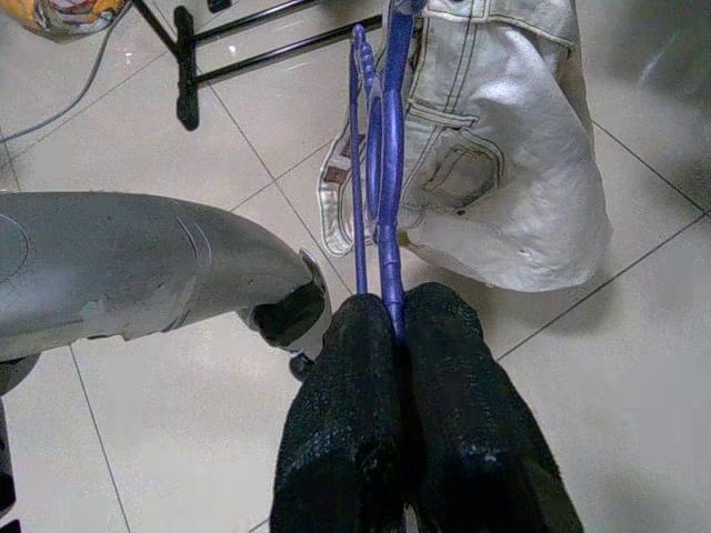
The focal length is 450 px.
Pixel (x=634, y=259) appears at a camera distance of seventy-six centimetres.
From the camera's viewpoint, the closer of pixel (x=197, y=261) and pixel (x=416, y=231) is pixel (x=197, y=261).
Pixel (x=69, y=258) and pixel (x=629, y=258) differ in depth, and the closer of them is pixel (x=69, y=258).
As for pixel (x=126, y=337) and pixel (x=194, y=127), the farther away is pixel (x=194, y=127).
